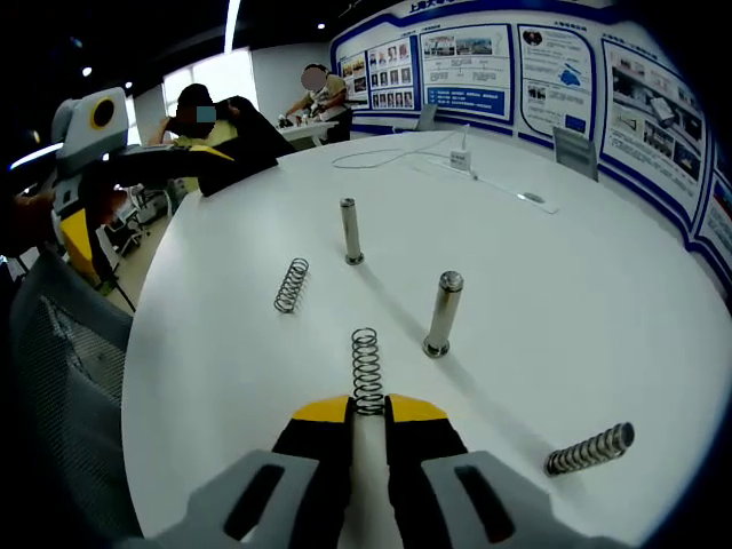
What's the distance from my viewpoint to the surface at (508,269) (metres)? 0.194 metres
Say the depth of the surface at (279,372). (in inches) 5.4 inches
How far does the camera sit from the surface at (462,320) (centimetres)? 15.8 centimetres
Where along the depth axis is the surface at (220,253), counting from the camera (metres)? 0.253 metres
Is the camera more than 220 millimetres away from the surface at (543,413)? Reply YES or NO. NO
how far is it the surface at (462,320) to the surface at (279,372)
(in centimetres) 12.7 centimetres
